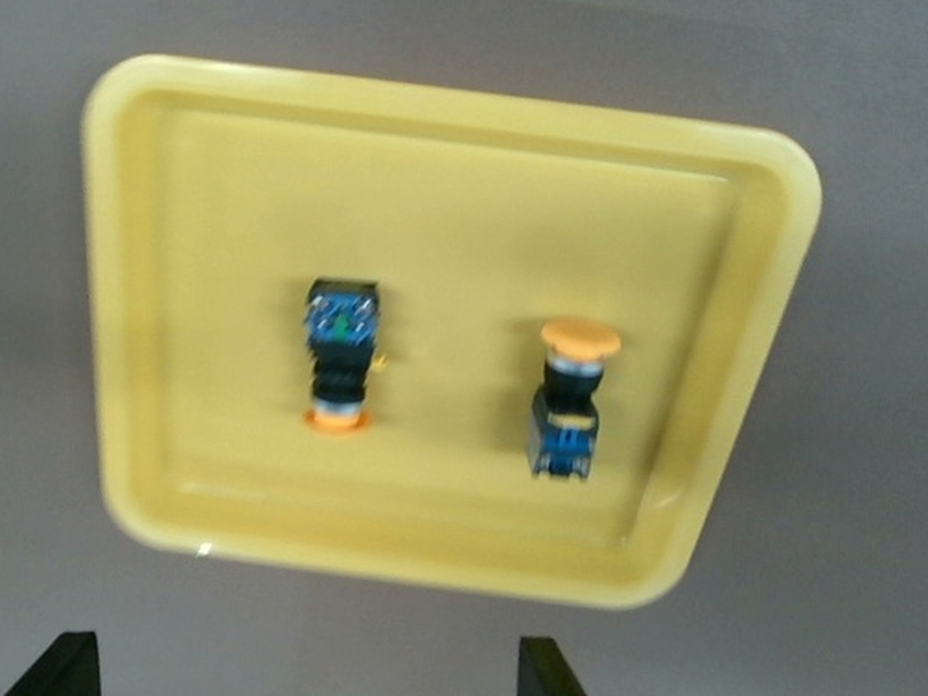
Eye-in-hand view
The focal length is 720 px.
How far is the yellow tray @ column 499, row 216 from where the fingertips are? Write numbers in words.
Answer: Two hundred fifty millimetres.
